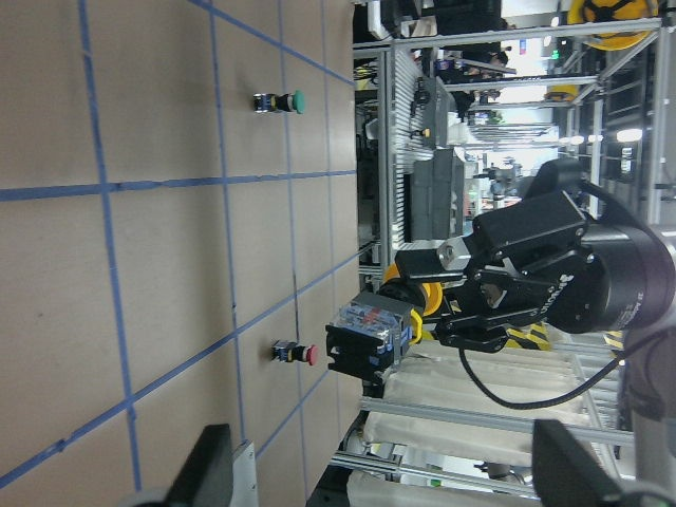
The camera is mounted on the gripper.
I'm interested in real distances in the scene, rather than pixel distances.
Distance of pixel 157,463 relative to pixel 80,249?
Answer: 11.6 in.
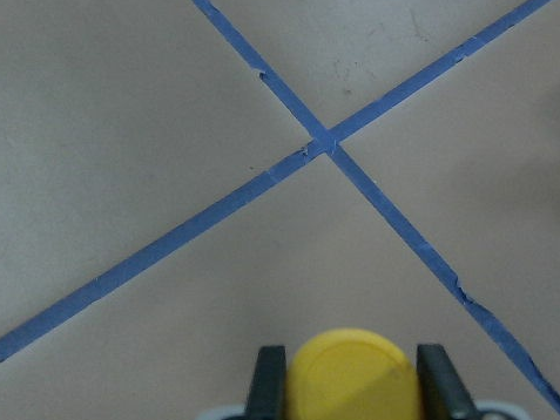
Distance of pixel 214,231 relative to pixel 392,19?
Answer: 7.4 in.
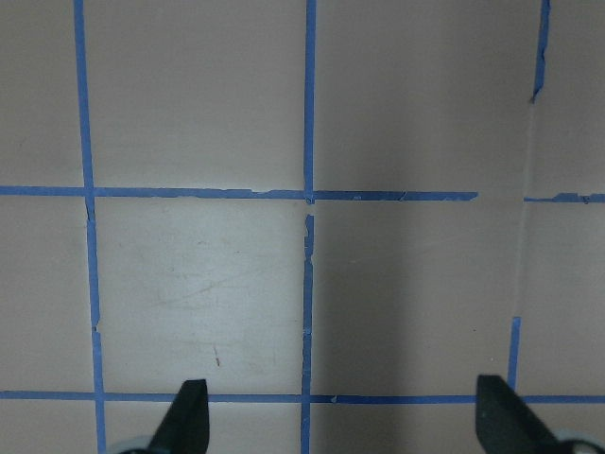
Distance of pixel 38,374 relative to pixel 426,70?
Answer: 22.0 in.
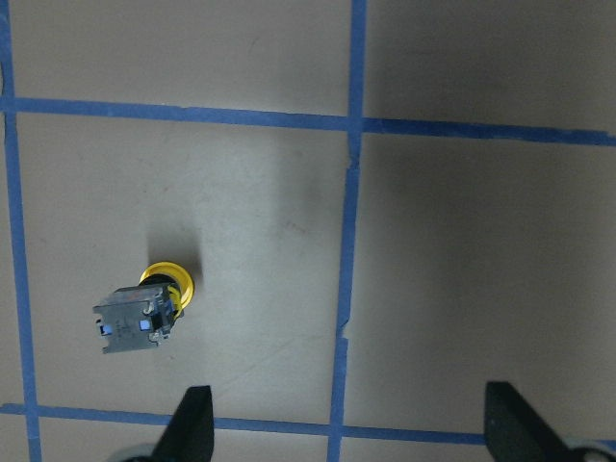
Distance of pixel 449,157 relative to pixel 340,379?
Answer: 7.4 in.
